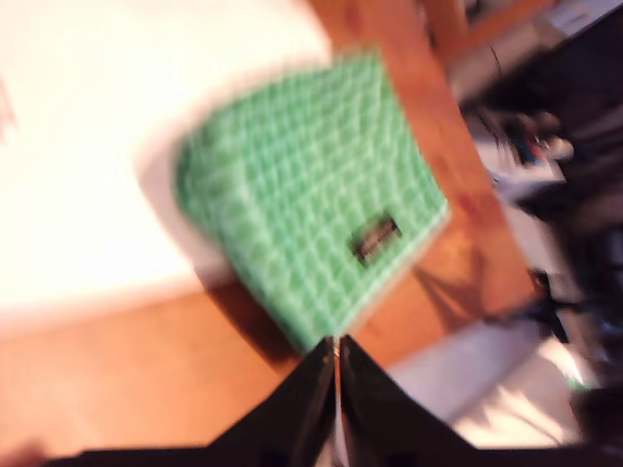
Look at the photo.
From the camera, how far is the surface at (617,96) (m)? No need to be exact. Roughly 2.81 m from the viewpoint.
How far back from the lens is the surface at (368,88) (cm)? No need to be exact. Close to 36 cm.
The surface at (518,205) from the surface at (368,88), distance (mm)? Around 2623 mm, point to point.
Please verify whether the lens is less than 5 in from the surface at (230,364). No
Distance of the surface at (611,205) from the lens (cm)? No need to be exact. Somewhere near 295 cm.
